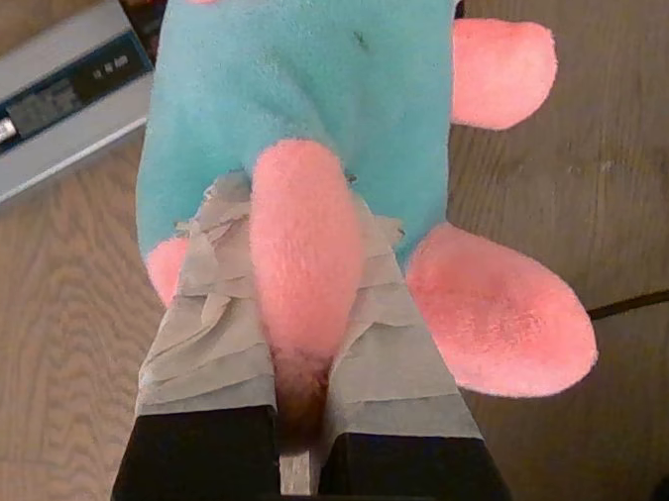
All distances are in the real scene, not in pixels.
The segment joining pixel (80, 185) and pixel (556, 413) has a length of 482 millimeters.
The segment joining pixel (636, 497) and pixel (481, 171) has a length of 332 millimeters.
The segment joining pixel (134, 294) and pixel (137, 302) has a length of 8 millimeters.
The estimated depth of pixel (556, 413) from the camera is 637 millimeters.
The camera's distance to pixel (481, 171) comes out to 598 millimeters.
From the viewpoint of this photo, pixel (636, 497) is 655 millimeters away.
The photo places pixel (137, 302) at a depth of 585 millimeters.
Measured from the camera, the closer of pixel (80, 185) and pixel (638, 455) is pixel (80, 185).
